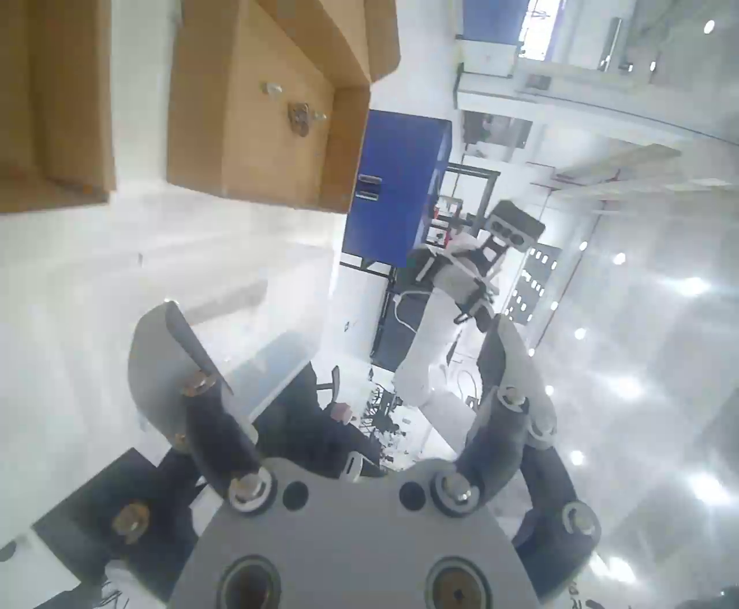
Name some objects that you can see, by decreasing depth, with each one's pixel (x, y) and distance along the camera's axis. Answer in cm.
- blue cabinet: [497, 21]; 338.7 cm
- blue cabinet: [405, 160]; 114.9 cm
- small metal part: [299, 113]; 37.8 cm
- cardboard box: [269, 99]; 33.4 cm
- small metal part: [271, 89]; 32.9 cm
- small metal part: [577, 517]; 6.4 cm
- small metal part: [247, 493]; 5.4 cm
- small metal part: [452, 583]; 4.7 cm

